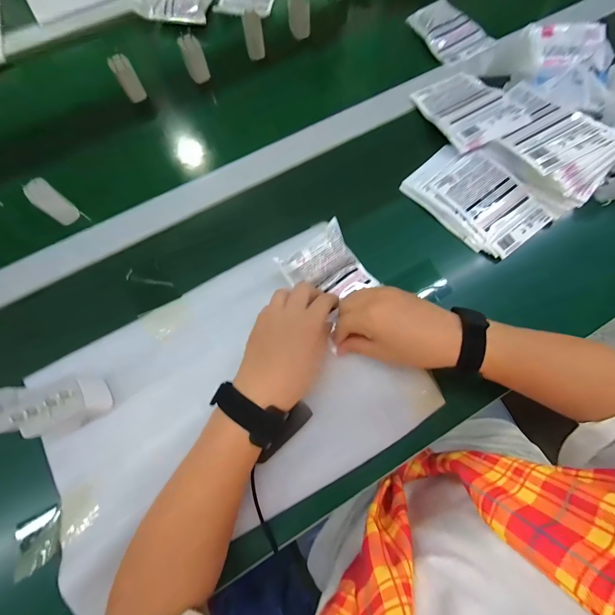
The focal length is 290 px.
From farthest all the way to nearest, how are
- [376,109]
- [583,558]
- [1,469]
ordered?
[376,109]
[1,469]
[583,558]

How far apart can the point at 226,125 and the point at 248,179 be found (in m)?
0.35

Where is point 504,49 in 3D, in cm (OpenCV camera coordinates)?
(30.9, -40.6, 46.1)

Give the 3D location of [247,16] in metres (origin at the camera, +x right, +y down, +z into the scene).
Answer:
(-0.097, -0.471, 0.474)

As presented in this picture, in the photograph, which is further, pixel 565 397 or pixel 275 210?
pixel 275 210

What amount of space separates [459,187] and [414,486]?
0.39 m

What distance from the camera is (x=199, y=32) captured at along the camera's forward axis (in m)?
0.56

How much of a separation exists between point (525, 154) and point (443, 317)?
27.9cm

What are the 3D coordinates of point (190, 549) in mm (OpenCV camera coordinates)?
(-98, 203, 246)

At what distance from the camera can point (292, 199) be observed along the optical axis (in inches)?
27.03

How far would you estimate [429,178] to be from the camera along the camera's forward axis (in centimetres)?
41.2

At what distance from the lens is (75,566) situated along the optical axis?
0.27 meters

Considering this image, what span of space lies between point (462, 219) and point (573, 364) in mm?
207

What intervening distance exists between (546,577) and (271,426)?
0.667 feet

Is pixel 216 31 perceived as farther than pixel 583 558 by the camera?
Yes

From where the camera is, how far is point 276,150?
664mm

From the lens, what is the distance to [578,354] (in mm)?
289

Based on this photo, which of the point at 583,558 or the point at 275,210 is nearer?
the point at 583,558

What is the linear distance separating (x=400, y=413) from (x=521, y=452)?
9.38 inches

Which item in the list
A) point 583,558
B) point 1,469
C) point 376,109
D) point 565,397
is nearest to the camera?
point 583,558

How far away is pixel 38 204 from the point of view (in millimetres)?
385

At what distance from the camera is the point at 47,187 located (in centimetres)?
38.9

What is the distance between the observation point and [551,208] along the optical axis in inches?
15.39
